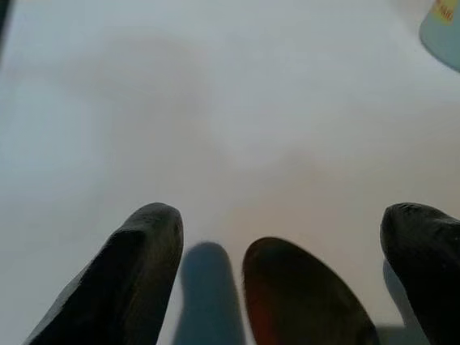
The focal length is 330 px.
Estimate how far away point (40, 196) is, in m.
0.131
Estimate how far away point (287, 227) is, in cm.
13.8
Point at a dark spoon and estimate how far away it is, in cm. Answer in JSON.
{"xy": [312, 320], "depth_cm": 10.3}
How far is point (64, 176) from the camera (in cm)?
13.7
